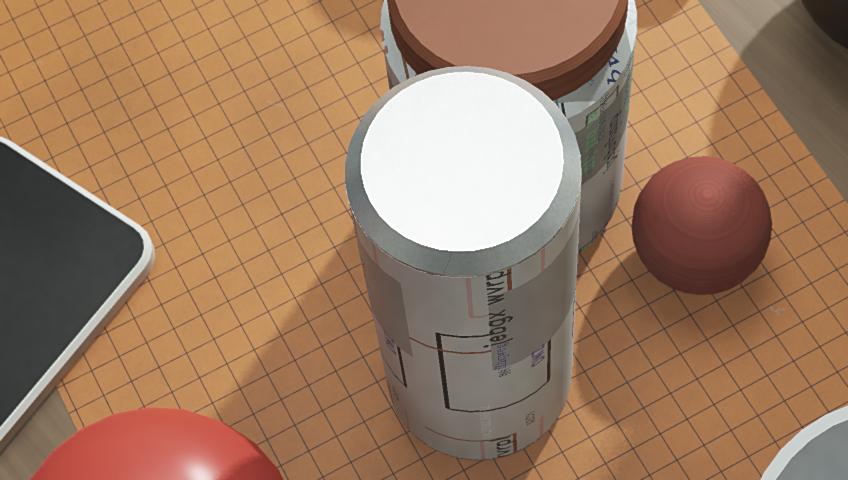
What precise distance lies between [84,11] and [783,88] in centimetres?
22.5

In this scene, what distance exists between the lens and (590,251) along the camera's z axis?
53.0 centimetres

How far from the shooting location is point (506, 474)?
50.2 centimetres

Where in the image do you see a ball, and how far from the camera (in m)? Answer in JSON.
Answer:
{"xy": [701, 225], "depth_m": 0.490}

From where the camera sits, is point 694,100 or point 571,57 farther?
point 694,100

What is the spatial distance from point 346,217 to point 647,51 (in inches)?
4.30

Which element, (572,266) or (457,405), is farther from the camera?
(457,405)

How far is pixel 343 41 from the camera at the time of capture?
567 millimetres

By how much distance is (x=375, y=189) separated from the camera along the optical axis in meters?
0.392

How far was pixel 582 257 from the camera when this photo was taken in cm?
52.9

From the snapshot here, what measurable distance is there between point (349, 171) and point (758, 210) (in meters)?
0.148

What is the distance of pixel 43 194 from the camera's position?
21.25 inches

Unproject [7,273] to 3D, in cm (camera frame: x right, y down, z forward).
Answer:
(-12.4, 1.0, 52.9)

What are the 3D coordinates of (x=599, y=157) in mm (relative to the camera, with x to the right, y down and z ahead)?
(47, -22, 478)

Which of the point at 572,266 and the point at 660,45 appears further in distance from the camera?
the point at 660,45

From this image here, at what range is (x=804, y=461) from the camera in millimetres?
411

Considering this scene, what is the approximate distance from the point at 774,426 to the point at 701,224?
63 millimetres

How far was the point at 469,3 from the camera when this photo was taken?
17.23 inches
